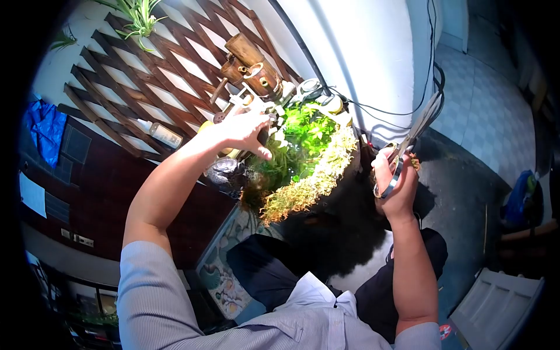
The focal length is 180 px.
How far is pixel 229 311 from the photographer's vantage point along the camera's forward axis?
96.5 centimetres

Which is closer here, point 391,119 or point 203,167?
point 203,167

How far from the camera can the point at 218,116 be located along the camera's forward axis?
533mm

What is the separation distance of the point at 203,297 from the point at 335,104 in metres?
1.509

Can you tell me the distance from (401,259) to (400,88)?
1.426 ft

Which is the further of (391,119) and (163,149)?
(391,119)

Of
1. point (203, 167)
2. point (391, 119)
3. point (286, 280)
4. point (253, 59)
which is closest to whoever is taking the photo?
point (203, 167)

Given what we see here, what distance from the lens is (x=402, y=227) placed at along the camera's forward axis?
0.777 ft

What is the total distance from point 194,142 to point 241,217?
0.956m

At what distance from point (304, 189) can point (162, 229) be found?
298 mm

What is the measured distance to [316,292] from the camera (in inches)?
17.03

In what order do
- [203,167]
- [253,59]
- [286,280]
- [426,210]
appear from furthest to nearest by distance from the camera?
[426,210] > [286,280] > [253,59] > [203,167]

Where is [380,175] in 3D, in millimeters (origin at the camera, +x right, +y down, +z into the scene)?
(135, -5, 247)

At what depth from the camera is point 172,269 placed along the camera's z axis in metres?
0.185

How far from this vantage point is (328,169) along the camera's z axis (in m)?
0.386

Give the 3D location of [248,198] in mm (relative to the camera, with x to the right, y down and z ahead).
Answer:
(-112, 52, 460)

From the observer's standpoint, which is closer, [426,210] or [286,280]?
[286,280]

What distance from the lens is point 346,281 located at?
724 mm

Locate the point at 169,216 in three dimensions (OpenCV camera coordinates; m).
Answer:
(-0.197, 0.061, 0.237)

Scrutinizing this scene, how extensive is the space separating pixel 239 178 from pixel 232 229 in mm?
788

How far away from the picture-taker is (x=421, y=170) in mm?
711

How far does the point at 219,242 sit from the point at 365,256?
3.251 feet

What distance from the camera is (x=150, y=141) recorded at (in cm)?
43.3
